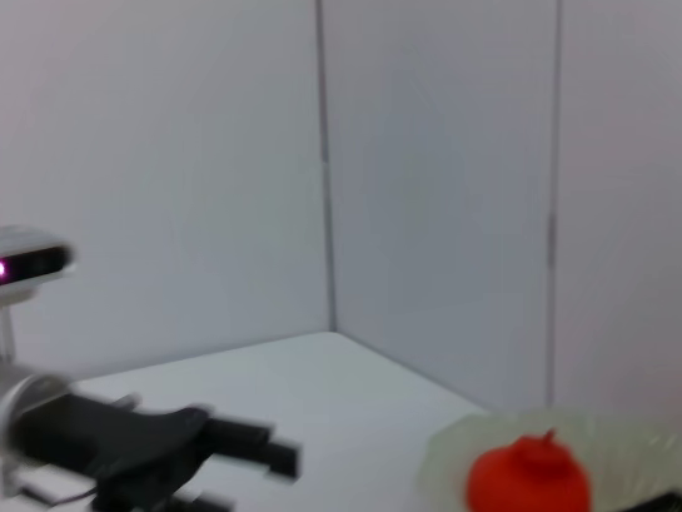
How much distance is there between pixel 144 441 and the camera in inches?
16.06

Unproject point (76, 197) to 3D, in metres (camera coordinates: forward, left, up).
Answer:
(0.845, 0.294, 0.066)

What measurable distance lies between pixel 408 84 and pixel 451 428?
0.38 m

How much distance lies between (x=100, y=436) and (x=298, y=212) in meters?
0.59

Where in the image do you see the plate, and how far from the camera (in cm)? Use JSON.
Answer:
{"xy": [448, 467], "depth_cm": 56.7}

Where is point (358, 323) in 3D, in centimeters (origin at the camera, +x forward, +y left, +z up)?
(96.2, -2.2, -8.6)

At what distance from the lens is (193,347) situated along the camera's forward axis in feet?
3.08

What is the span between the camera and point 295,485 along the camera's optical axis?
2.045 feet

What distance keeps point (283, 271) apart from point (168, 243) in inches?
6.16

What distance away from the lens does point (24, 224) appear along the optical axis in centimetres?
82.5

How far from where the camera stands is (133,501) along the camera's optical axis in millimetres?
386

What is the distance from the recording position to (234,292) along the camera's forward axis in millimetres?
955

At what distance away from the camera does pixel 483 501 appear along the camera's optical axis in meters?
0.52

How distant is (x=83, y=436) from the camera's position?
0.41 metres

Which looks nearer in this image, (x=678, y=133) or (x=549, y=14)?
(x=678, y=133)

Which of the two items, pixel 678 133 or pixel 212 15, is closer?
pixel 678 133

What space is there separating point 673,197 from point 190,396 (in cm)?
51.2

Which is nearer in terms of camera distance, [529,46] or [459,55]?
[529,46]
